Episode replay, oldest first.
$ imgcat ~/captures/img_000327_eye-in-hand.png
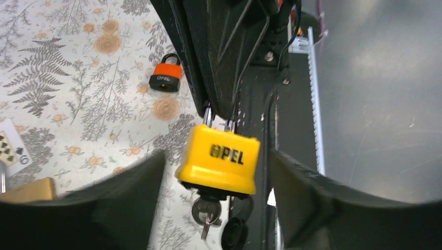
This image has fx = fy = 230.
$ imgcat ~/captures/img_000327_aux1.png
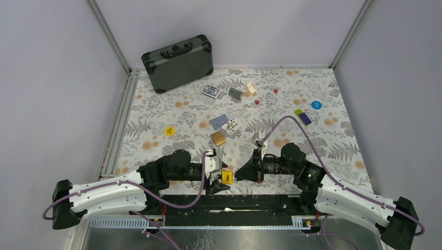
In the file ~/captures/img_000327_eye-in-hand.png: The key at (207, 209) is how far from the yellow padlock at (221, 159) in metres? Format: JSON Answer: {"value_m": 0.032}
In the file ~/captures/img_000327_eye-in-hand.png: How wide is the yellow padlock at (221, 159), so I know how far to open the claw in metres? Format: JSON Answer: {"value_m": 0.043}
